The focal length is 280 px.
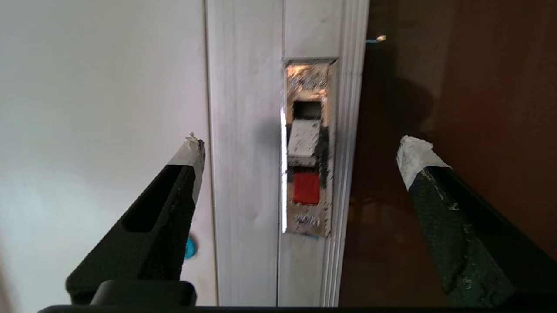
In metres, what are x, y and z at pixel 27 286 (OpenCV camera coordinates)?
(-0.499, 0.257, 0.551)

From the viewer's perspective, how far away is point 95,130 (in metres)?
0.421

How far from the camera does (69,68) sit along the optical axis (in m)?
0.400

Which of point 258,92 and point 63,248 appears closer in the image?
point 258,92

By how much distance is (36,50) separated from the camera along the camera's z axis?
0.403 metres

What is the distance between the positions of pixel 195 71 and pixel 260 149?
13.5 cm

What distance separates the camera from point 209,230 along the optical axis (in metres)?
0.417

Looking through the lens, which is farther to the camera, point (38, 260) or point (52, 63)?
point (38, 260)

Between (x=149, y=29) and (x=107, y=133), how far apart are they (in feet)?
0.552

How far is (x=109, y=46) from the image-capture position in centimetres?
37.7

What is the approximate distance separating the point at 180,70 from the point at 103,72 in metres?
0.120

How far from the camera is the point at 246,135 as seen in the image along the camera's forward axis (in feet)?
1.111

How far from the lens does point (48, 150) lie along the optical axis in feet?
1.478

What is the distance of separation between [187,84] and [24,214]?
0.414 metres

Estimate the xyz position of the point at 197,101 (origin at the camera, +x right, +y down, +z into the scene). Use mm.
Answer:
(-110, -74, 373)

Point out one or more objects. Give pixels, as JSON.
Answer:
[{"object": "small metal latch", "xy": [306, 148]}]

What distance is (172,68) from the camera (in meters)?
0.367
